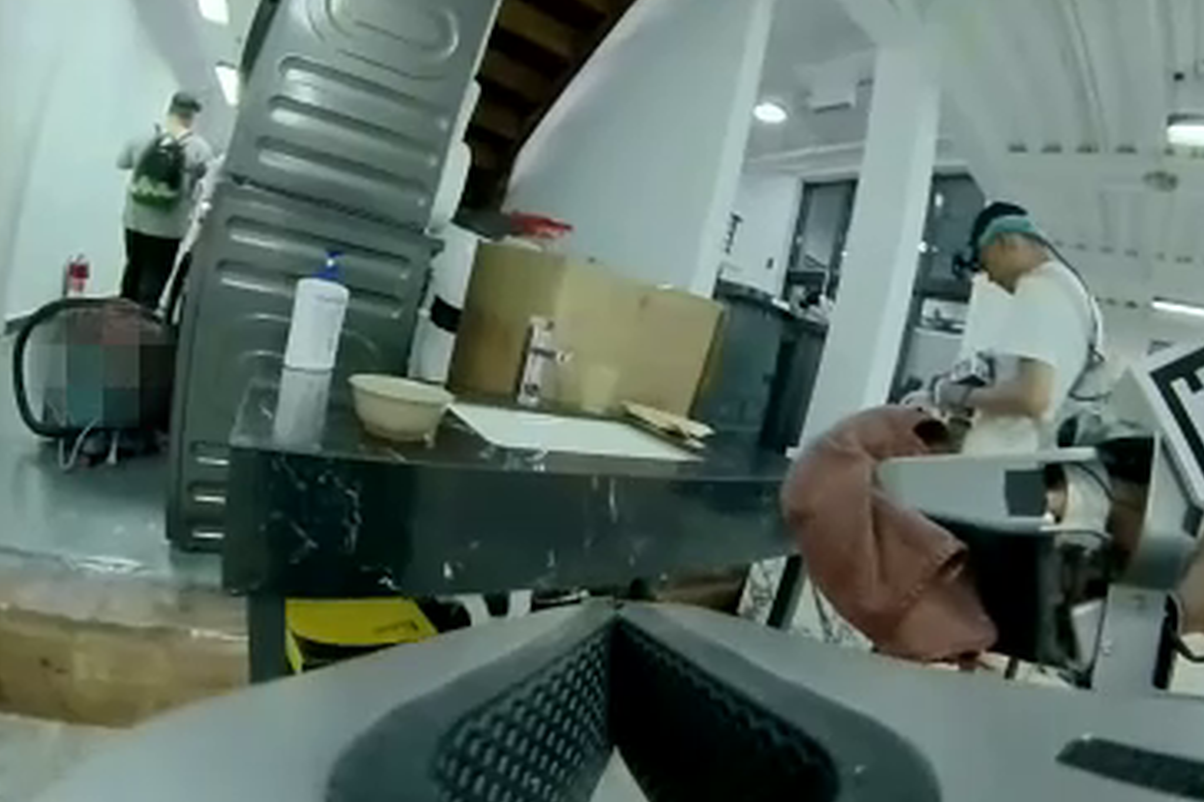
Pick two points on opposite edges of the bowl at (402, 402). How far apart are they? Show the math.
Physical size ≈ 10.7 cm
Opposite edges: (353, 409), (452, 409)
Size in pixels = 452 - 353 = 99 px
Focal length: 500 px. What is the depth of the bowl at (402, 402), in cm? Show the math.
Depth = focal length × physical size / size in pixels = 500 × 10.7 / 99 = 54.0 cm
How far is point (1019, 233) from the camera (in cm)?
117.2
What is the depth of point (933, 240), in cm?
381.0
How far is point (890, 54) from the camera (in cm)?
196.3
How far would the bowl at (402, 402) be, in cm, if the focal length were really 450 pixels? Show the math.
Depth = focal length × physical size / size in pixels = 450 × 10.7 / 99 = 48.6 cm
